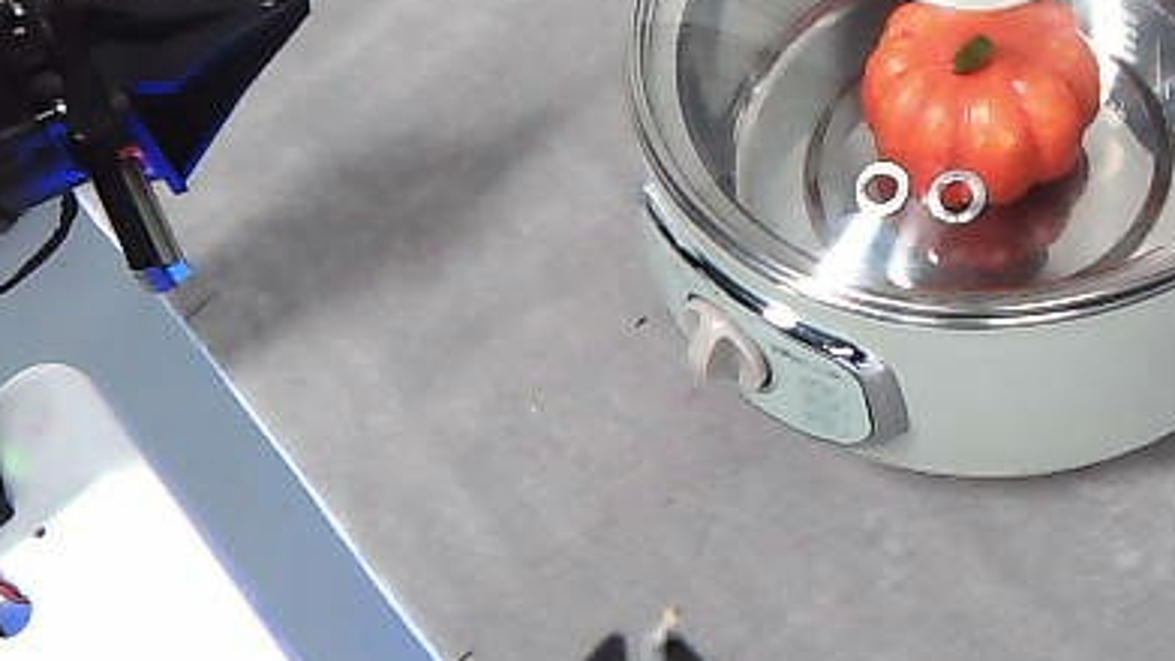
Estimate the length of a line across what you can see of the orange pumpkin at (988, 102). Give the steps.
Physical size ≈ 7.9 cm
Opposite edges: (863, 108), (1098, 98)
Apparent size = √((1098 - 863)² + (108 - 98)²) = 235 px
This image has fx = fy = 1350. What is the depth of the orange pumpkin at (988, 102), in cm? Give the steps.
Distance = focal length × physical size / apparent size = 1350 × 7.9 / 235 = 45.4 cm
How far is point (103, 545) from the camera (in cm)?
57.7
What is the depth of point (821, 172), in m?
0.54
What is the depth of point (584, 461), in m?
0.55
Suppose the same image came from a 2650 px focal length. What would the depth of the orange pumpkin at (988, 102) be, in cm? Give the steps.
Distance = focal length × physical size / apparent size = 2650 × 7.9 / 235 = 89.1 cm
